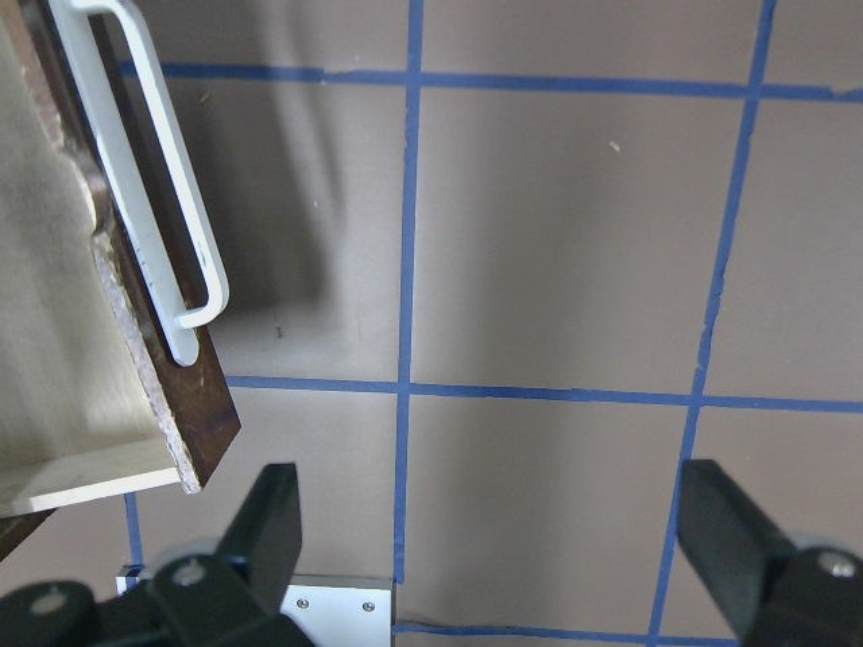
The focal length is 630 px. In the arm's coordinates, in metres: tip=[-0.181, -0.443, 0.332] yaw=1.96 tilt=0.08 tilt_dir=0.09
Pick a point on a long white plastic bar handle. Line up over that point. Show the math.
Long white plastic bar handle: at (178, 320)
Going straight down, the gripper lands at: (477, 248)
Gap right in the picture ≈ -0.157 m
Gap up in the picture ≈ -0.007 m
Picture right, in the arm's axes = (cos(yaw), sin(yaw)) = (cos(1.96), sin(1.96)) = (-0.379, 0.925)
Picture up, in the arm's axes = (-sin(yaw), cos(yaw)) = (-0.925, -0.379)
Move = gap right × picture right + gap up × picture up = -0.157 × (-0.379, 0.925) + (-0.007) × (-0.925, -0.379) = (0.066, -0.143) m
Goal = tip + move = (-0.181, -0.443) + (0.066, -0.143) = (-0.115, -0.586) m
Length of the move = √(0.066² + (-0.143)²) = 0.157 m
Already lined up (within 0.02 m)? 0.157 ≥ 0.02, so no
